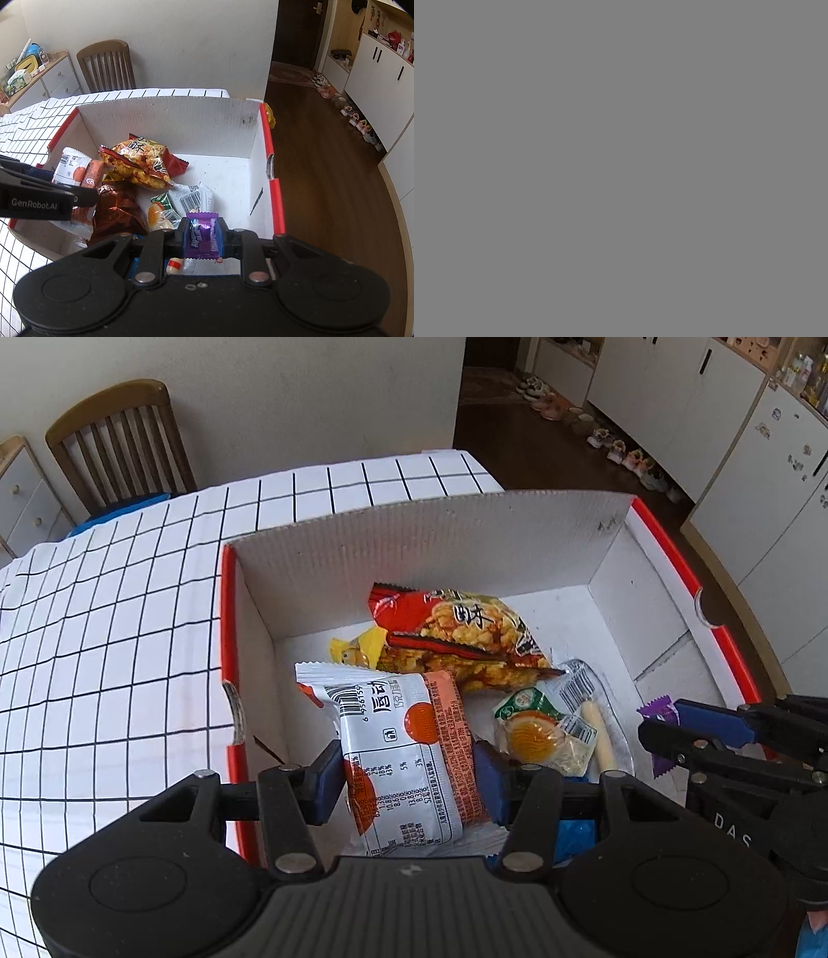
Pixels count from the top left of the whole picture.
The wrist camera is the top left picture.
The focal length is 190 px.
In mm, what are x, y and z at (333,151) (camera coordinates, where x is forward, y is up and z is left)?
(1335, 210, -1092)

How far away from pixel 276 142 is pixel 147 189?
1.32 m

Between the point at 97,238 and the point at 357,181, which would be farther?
the point at 357,181

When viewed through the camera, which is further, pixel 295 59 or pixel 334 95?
pixel 295 59

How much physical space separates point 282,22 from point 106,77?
7.383 feet

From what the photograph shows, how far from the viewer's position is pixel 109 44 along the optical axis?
0.80 metres

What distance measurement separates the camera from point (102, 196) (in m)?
0.21

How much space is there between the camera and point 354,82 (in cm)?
141.8

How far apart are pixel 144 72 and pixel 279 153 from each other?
3.525 ft

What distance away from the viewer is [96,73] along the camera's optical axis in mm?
998

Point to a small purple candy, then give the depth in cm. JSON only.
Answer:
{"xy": [203, 236], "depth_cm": 13.0}

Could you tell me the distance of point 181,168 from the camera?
276 mm

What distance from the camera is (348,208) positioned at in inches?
40.96

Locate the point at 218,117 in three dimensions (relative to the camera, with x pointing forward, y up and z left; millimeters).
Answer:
(249, 79, -20)

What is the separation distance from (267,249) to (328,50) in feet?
9.59

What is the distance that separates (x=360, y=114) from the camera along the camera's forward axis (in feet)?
4.83

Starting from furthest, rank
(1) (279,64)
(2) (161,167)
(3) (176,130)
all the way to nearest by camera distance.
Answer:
(1) (279,64) → (3) (176,130) → (2) (161,167)

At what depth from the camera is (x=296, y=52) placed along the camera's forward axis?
80.88 inches
